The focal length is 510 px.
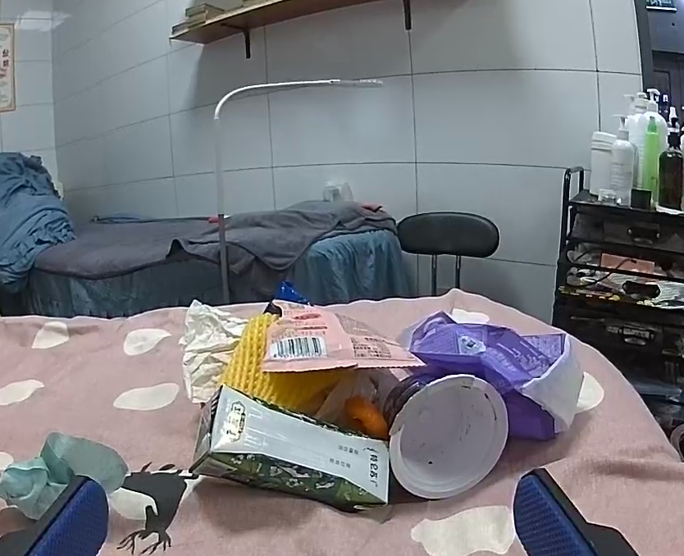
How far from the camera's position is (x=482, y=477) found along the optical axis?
0.337 metres

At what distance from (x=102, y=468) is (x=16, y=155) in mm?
2670

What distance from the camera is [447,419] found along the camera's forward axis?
0.337 meters

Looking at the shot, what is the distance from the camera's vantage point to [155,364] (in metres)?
0.545

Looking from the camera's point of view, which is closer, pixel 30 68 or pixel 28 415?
pixel 28 415

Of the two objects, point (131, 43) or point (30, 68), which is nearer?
point (131, 43)

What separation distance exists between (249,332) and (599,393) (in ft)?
0.973

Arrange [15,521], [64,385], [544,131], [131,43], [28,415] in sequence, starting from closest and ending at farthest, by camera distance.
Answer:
1. [15,521]
2. [28,415]
3. [64,385]
4. [544,131]
5. [131,43]

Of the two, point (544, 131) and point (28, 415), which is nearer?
point (28, 415)

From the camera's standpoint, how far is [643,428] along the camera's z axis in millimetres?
326

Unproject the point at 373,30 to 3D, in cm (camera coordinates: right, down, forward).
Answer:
(11.6, -85.1, 158.3)

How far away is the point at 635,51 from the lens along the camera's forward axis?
3.849 ft

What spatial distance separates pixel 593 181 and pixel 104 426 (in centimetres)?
113.7

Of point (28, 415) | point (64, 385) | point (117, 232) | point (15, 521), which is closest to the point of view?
point (15, 521)

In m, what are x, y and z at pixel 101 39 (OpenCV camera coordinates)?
(-1.282, -1.349, 2.326)

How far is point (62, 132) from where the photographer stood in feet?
8.792

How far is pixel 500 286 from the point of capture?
5.099ft

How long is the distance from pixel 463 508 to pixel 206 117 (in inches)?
80.90

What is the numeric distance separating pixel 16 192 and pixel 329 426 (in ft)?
8.132

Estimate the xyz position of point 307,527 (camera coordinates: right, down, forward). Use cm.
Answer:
(-1.9, 13.9, 25.8)

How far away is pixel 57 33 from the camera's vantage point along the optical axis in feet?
8.349

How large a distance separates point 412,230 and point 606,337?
814 mm

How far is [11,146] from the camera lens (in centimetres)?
247.4
